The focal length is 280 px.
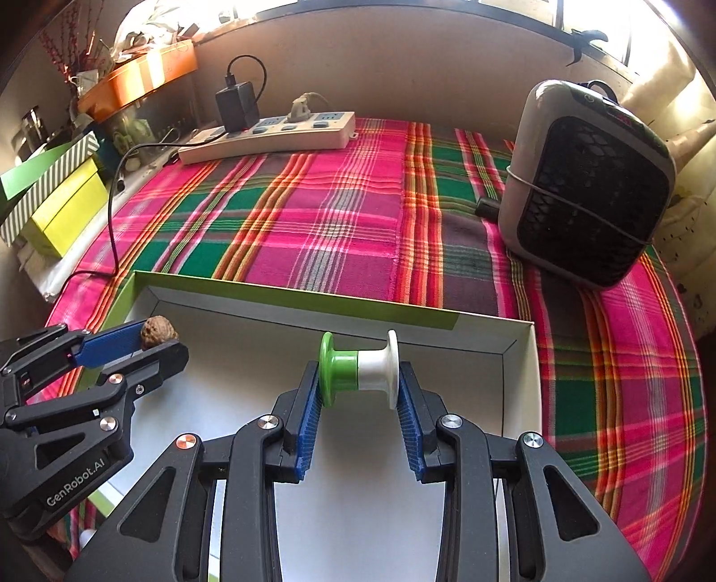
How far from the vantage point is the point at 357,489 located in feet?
0.341

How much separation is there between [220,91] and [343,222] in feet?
0.881

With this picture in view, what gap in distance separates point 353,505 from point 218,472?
0.225 feet

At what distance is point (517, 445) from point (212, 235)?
242 millimetres

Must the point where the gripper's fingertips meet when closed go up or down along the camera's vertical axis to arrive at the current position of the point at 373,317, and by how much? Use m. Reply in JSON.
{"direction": "up", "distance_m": 0.029}

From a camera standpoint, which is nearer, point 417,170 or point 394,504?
point 394,504

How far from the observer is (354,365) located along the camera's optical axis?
103mm

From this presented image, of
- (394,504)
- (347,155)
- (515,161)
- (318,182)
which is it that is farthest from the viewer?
(347,155)

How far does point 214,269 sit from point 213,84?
1.579 feet

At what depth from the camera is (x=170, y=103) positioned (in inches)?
13.11

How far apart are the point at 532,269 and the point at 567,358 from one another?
0.069 metres

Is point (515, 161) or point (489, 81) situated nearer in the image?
point (515, 161)

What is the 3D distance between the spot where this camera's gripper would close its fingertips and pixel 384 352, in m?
0.031

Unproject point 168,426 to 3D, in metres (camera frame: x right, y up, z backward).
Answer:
(-0.108, -0.073, -0.119)

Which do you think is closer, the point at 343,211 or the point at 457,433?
the point at 457,433

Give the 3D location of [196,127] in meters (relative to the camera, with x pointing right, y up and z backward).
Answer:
(-0.337, 0.364, -0.424)

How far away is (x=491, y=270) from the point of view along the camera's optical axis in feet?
0.562

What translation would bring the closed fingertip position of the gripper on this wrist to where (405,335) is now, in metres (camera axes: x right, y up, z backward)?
(0.023, 0.019, -0.004)

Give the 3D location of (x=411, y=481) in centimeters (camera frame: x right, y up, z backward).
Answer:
(2.5, -8.2, -10.4)

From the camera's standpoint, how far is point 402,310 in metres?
0.118

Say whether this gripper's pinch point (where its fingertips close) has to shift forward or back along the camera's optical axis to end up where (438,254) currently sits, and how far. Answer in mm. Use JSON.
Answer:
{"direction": "forward", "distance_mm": 51}

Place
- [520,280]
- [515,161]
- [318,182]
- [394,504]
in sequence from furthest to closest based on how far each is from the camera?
1. [318,182]
2. [520,280]
3. [515,161]
4. [394,504]

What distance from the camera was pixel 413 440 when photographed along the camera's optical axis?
0.076 metres

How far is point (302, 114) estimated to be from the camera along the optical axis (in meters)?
0.283

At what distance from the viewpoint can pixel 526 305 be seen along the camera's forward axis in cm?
15.4

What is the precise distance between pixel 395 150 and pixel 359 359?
0.261 metres

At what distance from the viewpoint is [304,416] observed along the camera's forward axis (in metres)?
0.082
